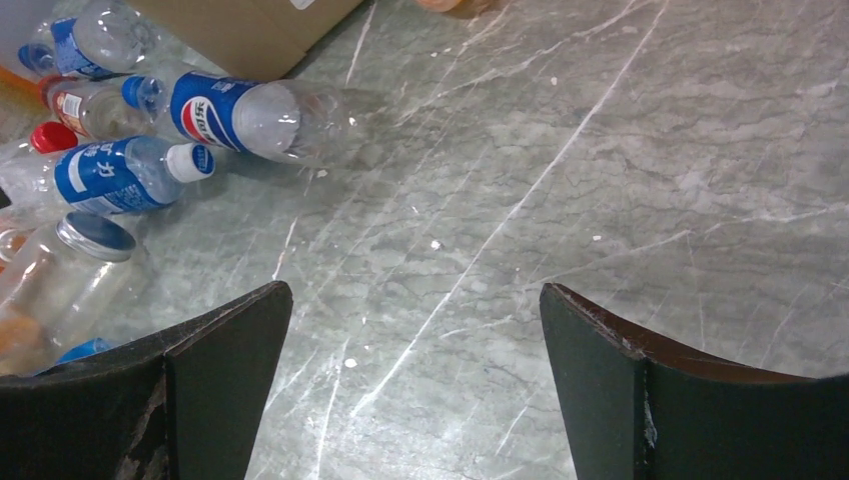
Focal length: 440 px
Query: To centre the metal lid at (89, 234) in the next shot, should the wrist yaw right or left?
1: left 2: right
Result: 1
Query: If one arm comes in from the left edge of the photo and another from the right, which arm is farther from the metal lid, left or right?
1: right 2: left
Result: 1
